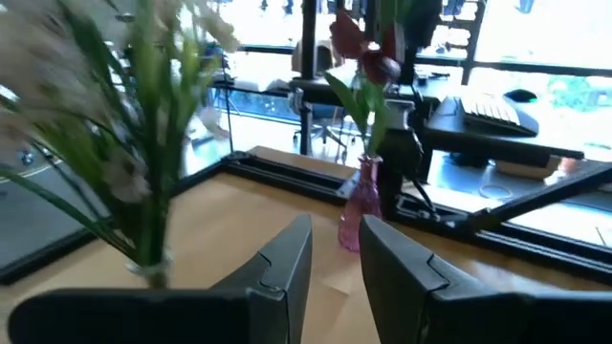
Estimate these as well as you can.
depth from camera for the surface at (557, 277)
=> 43.2 cm, roughly.
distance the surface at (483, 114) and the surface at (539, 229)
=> About 43.3 cm apart.
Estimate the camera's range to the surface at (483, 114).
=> I'd estimate 83.7 cm.
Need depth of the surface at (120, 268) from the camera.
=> Roughly 42.7 cm from the viewpoint.
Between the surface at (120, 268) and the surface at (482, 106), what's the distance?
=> That's roughly 97.2 cm.
